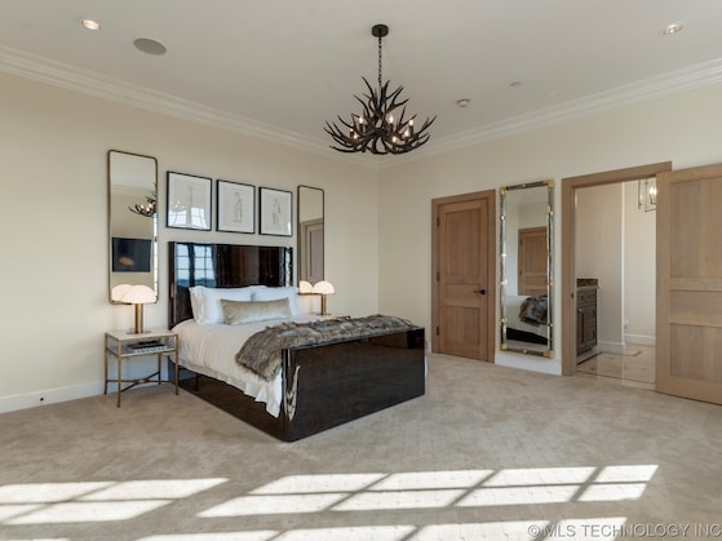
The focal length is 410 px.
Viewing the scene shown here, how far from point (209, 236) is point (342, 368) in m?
2.55

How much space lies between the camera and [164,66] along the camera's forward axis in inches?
146

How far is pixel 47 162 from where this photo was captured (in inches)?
144

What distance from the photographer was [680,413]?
137 inches

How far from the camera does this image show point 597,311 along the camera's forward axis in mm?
6619

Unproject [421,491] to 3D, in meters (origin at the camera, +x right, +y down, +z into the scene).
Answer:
(0.33, 1.22, 2.25)

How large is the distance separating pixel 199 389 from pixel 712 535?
377cm

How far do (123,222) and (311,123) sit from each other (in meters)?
2.50

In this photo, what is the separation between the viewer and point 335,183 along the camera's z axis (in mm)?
6189

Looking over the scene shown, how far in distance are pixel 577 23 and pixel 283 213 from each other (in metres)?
3.73

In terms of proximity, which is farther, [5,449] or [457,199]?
[457,199]

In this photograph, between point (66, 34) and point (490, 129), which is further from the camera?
point (490, 129)

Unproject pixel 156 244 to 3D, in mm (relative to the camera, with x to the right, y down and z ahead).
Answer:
(-2181, -274, 4296)

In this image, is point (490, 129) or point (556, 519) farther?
point (490, 129)

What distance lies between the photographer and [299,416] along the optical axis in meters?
2.90

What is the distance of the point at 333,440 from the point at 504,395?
6.31ft

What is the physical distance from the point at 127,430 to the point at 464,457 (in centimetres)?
248

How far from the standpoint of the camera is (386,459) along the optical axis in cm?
264

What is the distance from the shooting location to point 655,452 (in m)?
2.75

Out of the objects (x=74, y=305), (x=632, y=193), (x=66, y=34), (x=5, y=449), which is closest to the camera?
(x=5, y=449)

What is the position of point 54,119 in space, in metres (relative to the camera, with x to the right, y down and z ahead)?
(-2.83, -1.39, 3.69)

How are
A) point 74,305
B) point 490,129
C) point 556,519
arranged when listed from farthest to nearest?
point 490,129, point 74,305, point 556,519

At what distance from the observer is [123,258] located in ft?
13.4
